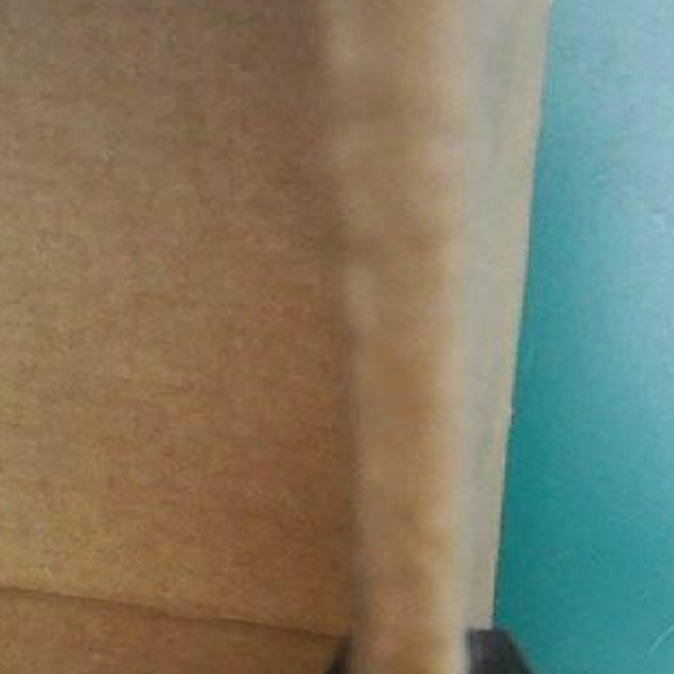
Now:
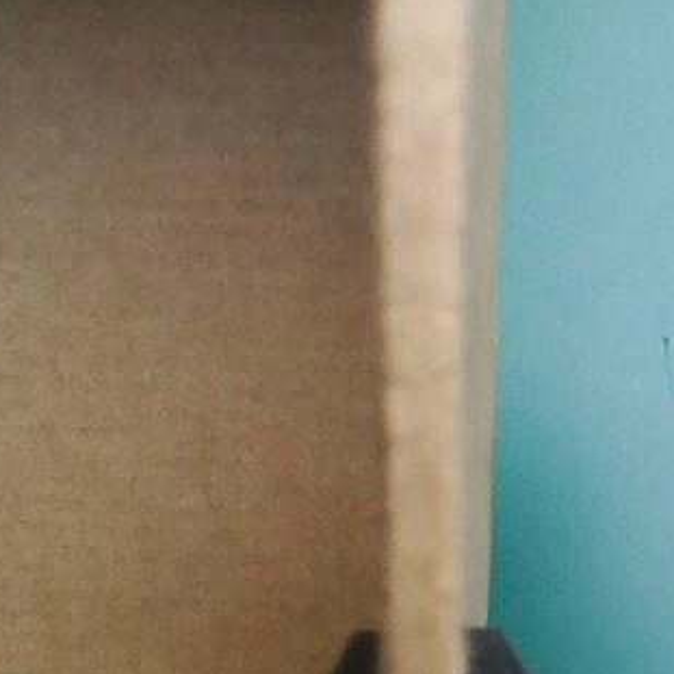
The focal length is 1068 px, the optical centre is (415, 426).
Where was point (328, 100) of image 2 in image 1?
out of view
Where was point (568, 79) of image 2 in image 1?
out of view
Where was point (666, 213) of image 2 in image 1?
out of view
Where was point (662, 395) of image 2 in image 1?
out of view
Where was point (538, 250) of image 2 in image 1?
out of view
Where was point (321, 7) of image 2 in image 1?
out of view
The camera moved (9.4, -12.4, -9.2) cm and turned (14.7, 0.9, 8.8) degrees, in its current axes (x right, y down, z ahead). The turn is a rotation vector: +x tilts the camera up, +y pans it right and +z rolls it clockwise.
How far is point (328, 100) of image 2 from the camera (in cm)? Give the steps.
Same point in image 1: out of view, so can't triangulate
Depth by eye ≈ 13.9 cm
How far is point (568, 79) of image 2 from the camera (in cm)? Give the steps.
Same point in image 1: out of view, so can't triangulate
Depth by eye ≈ 37.1 cm
